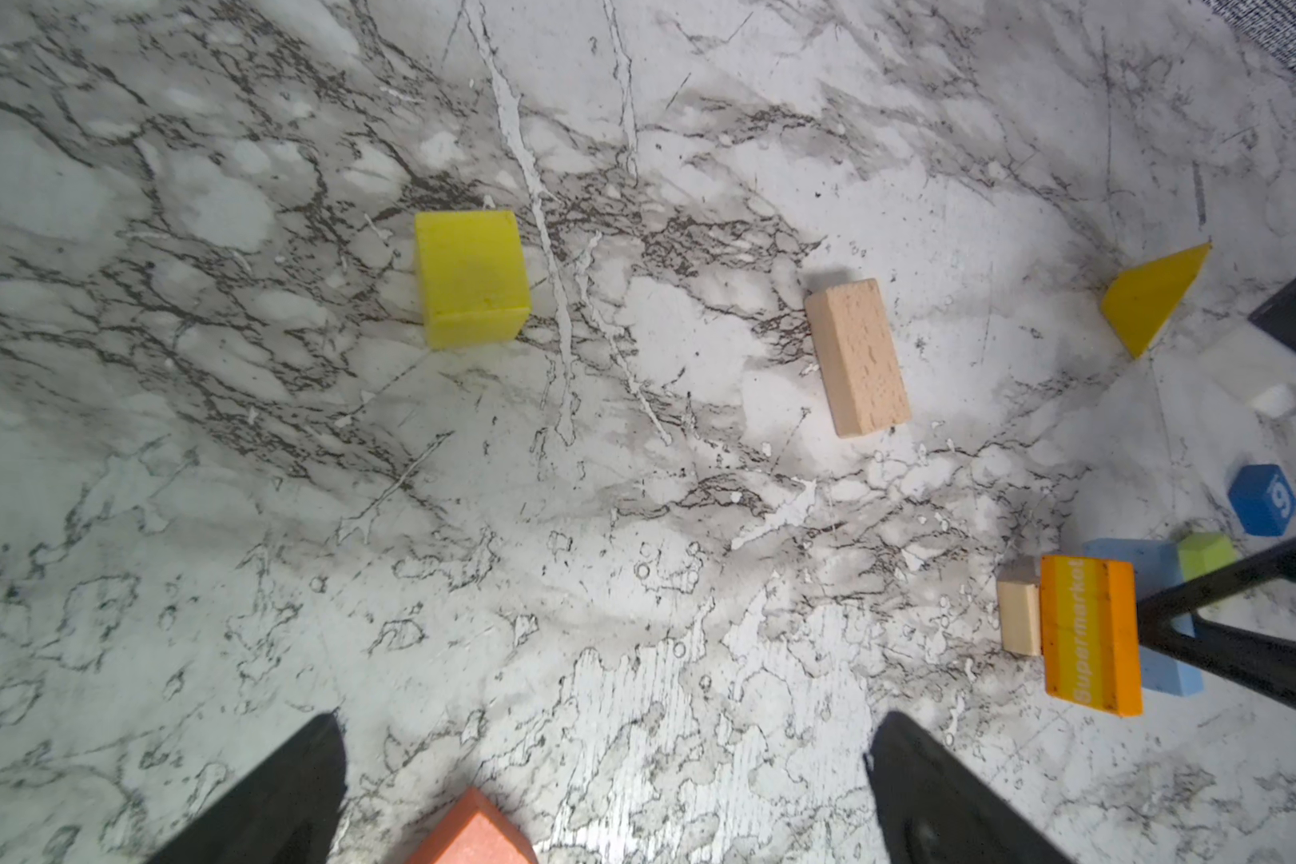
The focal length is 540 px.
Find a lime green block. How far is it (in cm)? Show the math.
Position in the image: (472, 276)
Edges: (419, 282), (524, 269)
Span in the image = sqrt((524 - 419)^2 + (282 - 269)^2) = 106 px
Actual span: about 3.1 cm
Distance from the camera = focal length * actual span / span in the image = 540 * 3.1 / 106 = 15.8 cm
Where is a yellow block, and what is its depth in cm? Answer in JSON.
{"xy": [1143, 296], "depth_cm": 28.9}
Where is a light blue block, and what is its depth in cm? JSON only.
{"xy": [1170, 675], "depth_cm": 23.0}
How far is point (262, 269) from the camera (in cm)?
16.4
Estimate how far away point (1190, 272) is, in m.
0.27
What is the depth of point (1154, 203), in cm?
33.7
